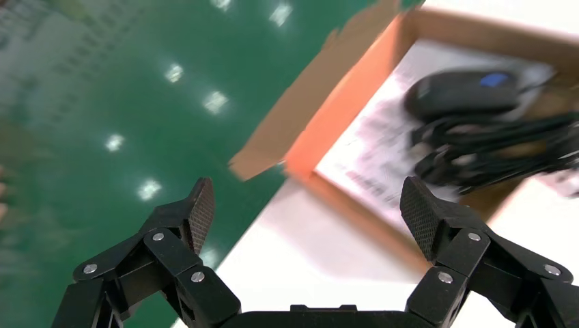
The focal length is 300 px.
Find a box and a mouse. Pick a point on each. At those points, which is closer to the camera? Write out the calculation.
Box: at (320, 104), depth ≈ 33.7 cm
Mouse: at (457, 92), depth ≈ 27.6 cm
Comparison: 27.6 < 33.7
Answer: mouse
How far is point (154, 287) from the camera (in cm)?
10.5
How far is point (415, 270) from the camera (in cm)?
28.2
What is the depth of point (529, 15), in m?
0.32
